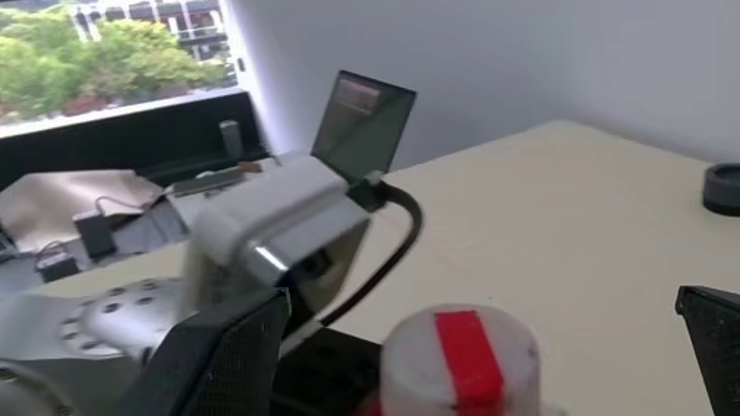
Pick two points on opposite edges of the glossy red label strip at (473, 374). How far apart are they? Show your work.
Actual span ≈ 1.1 cm
Edge pixels: (451, 379), (500, 370)
Span in the image = √((500 − 451)² + (379 − 370)²) = 50 px
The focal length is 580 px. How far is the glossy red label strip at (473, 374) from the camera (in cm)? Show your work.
Depth = focal length × actual span / span in the image = 580 × 1.1 / 50 = 12.8 cm
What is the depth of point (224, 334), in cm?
7.6
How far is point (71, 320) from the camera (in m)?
0.213
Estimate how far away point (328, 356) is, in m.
0.177
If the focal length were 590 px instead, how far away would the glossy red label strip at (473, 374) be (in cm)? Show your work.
Depth = focal length × actual span / span in the image = 590 × 1.1 / 50 = 13.0 cm
